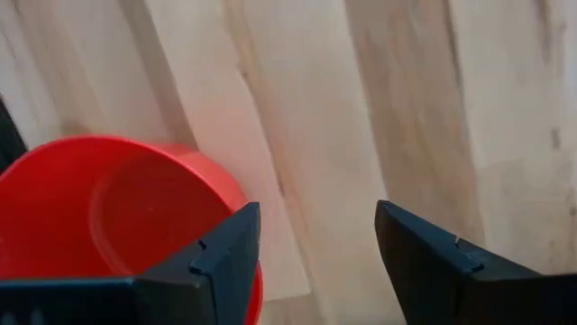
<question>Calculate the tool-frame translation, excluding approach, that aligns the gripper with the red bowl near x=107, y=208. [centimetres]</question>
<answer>The sideways and vertical offset from the gripper's axis to the red bowl near x=107, y=208 is 11.9 cm to the left and 2.7 cm down.</answer>
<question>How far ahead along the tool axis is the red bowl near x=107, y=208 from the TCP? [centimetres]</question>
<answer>Still 5.2 cm.</answer>
